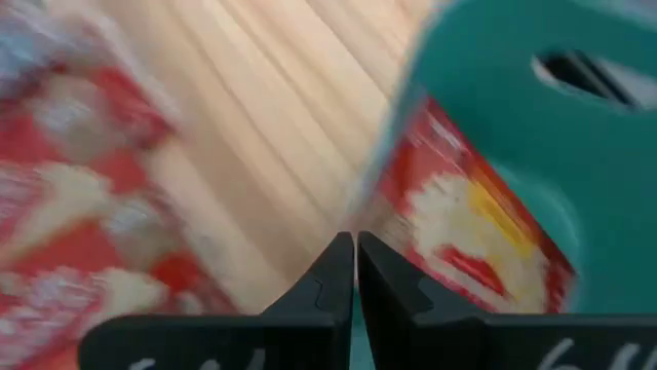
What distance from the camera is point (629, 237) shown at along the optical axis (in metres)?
0.198

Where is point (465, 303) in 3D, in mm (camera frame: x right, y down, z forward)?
(26, 22, 62)

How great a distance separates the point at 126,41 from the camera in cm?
24.7

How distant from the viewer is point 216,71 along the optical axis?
25.0cm

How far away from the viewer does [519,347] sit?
3.5 centimetres

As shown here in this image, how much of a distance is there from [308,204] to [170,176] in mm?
96

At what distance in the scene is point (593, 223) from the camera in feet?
0.713

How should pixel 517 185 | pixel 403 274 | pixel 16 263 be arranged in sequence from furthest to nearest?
pixel 517 185
pixel 16 263
pixel 403 274

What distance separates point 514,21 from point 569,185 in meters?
0.126

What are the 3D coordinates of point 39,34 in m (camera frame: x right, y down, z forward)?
(-0.206, -0.111, 0.239)

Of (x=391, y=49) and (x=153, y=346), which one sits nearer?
(x=153, y=346)

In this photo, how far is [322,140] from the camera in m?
0.252

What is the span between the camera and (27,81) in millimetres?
221

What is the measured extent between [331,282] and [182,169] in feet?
0.636

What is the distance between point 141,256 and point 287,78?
16.2 cm

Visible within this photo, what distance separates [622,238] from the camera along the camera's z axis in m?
0.202

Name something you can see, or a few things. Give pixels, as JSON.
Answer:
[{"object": "bag", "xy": [462, 210]}]

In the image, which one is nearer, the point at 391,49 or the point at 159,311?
the point at 159,311
